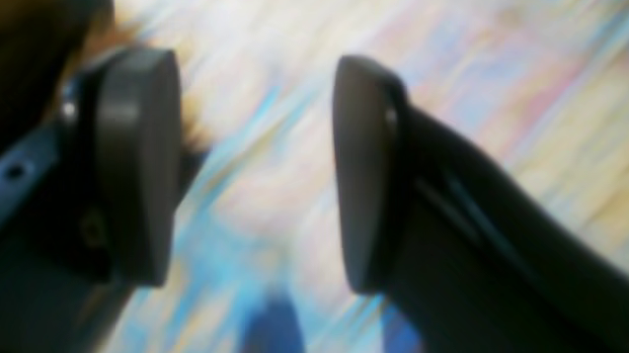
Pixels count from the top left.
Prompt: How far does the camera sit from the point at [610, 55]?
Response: 23.8cm

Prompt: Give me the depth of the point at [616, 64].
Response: 23.5cm

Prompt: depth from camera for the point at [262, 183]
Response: 19.9cm

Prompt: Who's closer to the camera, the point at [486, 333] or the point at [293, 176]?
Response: the point at [486, 333]

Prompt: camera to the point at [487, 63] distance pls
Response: 23.4cm

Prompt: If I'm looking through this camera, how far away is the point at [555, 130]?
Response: 21.7cm

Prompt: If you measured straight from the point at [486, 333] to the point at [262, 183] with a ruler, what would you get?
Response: 13.2cm

